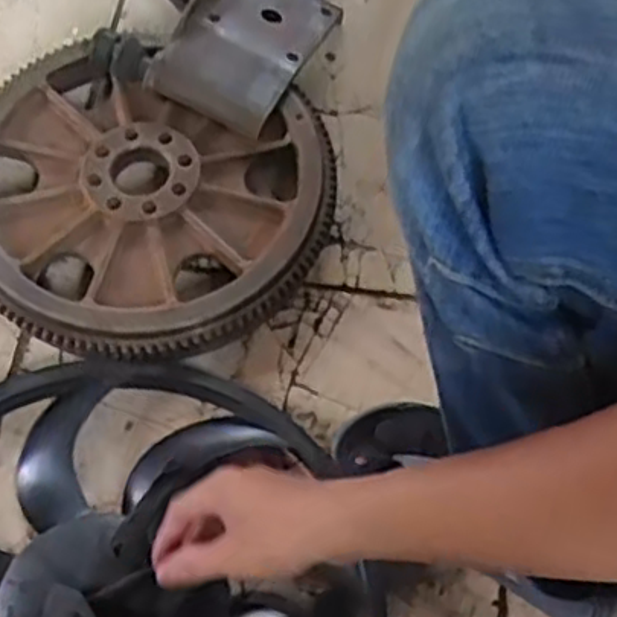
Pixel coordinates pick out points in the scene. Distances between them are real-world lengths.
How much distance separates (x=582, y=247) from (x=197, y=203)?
47.6 centimetres

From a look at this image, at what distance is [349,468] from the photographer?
0.66m

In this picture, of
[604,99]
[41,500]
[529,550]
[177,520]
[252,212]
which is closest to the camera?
[604,99]

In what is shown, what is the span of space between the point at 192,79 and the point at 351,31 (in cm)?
19.3

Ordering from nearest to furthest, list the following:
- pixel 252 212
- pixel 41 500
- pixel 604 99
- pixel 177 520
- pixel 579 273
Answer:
pixel 604 99
pixel 579 273
pixel 177 520
pixel 41 500
pixel 252 212

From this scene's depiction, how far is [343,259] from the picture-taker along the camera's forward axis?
2.590 feet

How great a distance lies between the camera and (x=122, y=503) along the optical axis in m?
0.67

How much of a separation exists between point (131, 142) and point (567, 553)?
1.756 feet

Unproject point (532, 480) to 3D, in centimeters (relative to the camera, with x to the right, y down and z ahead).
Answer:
(9.4, 7.3, 37.8)

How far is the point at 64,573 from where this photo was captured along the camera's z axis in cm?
60.7

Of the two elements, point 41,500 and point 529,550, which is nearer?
point 529,550

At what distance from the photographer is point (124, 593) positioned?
57.8 centimetres

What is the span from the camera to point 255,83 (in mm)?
798

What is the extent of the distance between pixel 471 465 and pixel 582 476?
0.183 feet

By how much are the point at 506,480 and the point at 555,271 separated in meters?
0.10

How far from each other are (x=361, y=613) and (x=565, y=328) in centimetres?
34.3

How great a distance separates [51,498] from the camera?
67.1 centimetres

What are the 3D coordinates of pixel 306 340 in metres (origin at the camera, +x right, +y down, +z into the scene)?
(-0.001, 0.027, 0.746)

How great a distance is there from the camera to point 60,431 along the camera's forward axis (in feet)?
2.29

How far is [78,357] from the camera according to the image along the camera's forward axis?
71.9cm

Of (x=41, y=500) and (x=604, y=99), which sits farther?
(x=41, y=500)

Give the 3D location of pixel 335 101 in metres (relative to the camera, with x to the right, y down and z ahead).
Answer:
(0.025, -0.190, 0.867)

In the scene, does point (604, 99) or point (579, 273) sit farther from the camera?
point (579, 273)
